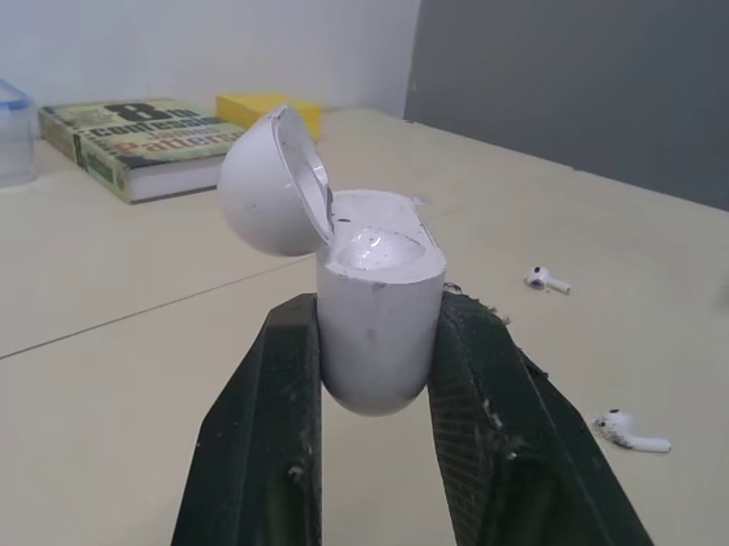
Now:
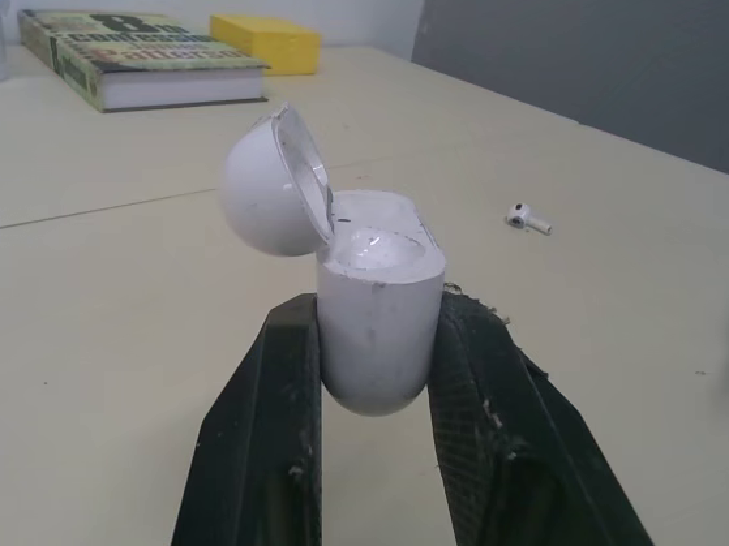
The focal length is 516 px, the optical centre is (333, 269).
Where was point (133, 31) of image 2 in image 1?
[148, 120]
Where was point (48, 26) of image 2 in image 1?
[70, 123]
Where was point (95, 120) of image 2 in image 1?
[122, 213]
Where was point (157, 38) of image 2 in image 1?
[171, 125]
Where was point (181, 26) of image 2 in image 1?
[190, 109]
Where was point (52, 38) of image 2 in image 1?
[76, 135]
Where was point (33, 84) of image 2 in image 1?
[59, 180]
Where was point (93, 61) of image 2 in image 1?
[118, 157]
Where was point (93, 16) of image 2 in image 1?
[107, 107]
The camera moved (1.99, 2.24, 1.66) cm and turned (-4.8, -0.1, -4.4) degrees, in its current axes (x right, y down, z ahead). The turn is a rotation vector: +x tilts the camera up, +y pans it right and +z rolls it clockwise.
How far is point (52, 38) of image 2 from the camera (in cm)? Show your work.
In image 1: (76, 135)
Lens distortion: small
Corrected for the turn = (76, 135) rotated by (4.8, 0.1, 4.4) degrees = (83, 68)
Disparity in x = 83 - 52 = 31 px
Pixels from centre = 83 - 333 = -250 px
Depth = (focal length * move right - pixels from centre * move ahead) / disparity = (516 * 1.99 - (-250) * 1.66) / 31 = (1026.84 - (-415)) / 31 = 1441.84 / 31 = 46.5 cm
